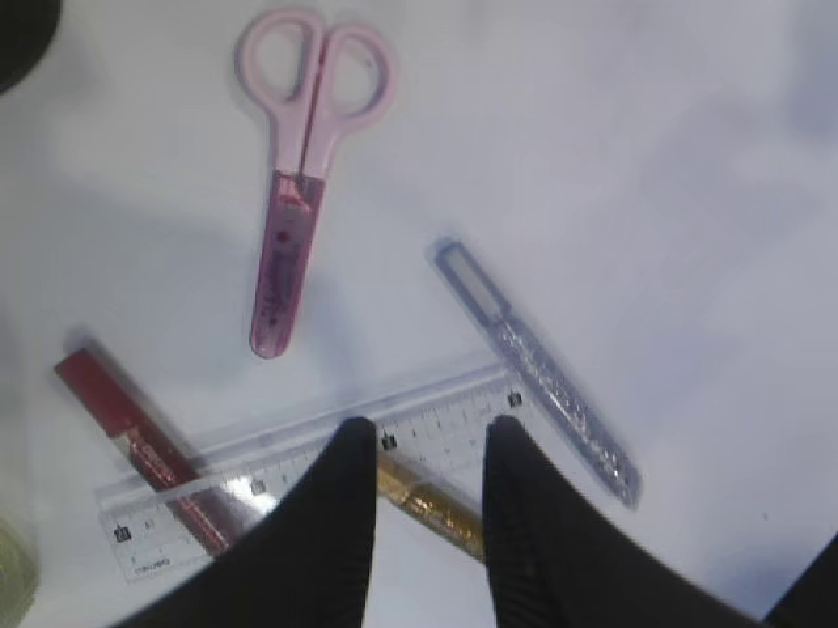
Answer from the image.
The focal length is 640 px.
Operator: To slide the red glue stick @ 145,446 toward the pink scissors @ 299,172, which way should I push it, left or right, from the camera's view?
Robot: right
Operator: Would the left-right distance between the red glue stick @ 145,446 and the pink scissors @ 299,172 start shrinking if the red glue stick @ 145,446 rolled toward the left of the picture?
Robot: no
